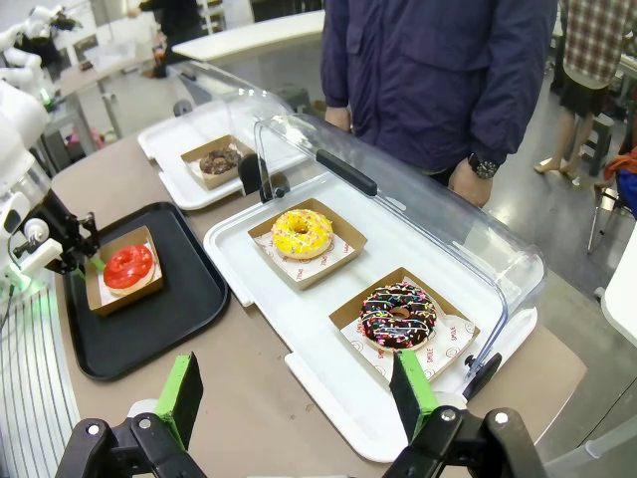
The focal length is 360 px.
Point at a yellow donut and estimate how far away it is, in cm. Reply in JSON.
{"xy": [302, 233], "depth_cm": 53.4}
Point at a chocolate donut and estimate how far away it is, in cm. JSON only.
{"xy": [396, 316], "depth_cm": 41.0}
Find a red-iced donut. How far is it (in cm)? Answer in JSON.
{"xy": [129, 271], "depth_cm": 50.2}
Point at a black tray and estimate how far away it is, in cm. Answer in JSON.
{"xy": [113, 344], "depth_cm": 45.3}
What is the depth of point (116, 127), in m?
2.210
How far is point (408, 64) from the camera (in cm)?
54.2
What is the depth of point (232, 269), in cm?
49.8
